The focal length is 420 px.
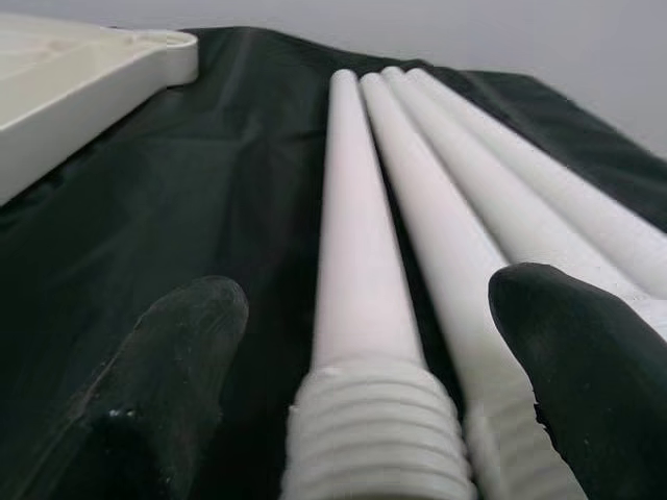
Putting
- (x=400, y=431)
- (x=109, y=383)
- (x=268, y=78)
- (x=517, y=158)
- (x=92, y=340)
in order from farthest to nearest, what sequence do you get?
(x=268, y=78), (x=517, y=158), (x=92, y=340), (x=400, y=431), (x=109, y=383)

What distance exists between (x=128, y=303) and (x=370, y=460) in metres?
0.123

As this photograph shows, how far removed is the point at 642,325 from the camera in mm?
68

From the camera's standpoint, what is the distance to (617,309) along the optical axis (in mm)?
71

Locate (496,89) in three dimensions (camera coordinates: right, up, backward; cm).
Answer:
(19.8, 18.9, -50.9)

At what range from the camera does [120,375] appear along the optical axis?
2.38 inches

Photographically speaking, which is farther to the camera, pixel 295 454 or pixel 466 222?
pixel 466 222

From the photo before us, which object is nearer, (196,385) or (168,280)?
(196,385)

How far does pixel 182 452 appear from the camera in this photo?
6.6 cm

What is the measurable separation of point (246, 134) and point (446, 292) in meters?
0.213

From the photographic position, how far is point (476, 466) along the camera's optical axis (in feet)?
0.308

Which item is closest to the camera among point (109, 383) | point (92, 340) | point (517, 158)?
point (109, 383)

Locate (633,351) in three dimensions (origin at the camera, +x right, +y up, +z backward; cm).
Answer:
(4.5, -1.6, -6.3)

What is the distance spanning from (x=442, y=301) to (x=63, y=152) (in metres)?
0.237

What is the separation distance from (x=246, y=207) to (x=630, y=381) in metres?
0.199

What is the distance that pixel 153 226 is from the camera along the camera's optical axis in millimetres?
212

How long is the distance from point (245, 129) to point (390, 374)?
253mm

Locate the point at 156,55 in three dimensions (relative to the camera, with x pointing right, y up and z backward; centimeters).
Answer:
(-15.2, 16.4, -36.4)

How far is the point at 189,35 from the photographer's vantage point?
1.357 ft

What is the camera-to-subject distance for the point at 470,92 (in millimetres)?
492

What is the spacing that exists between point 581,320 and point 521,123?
1.379ft

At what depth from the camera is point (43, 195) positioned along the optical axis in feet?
0.738

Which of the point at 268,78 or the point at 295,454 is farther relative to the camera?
the point at 268,78
